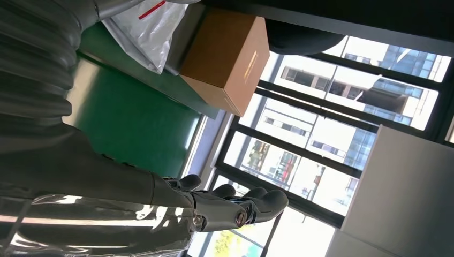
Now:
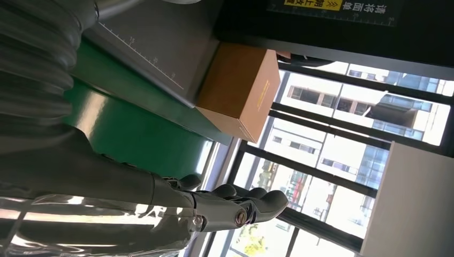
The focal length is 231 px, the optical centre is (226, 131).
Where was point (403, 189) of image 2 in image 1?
[387, 171]
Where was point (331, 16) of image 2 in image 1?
out of view
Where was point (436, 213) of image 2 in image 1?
[414, 195]
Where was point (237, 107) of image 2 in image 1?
[222, 77]
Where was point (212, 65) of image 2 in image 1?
[198, 32]
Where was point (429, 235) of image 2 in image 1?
[406, 214]
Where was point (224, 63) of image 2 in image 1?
[210, 30]
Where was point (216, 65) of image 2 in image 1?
[202, 32]
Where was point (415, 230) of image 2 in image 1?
[394, 210]
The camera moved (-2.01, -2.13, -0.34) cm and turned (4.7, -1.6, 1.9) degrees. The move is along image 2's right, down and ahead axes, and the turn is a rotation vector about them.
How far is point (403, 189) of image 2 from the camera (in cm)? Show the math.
Match in image 1: (387, 171)
Lens distortion: small
Without the rotation = (387, 171) rotated by (-4.7, 1.6, -1.9) degrees = (401, 186)
Parallax in y = 186 - 189 = -3 px, too small to triangulate
Depth by eye ~ 182.4 cm
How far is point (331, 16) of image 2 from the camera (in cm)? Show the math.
Match in image 1: out of view, so can't triangulate
Depth by eye ~ 37.0 cm
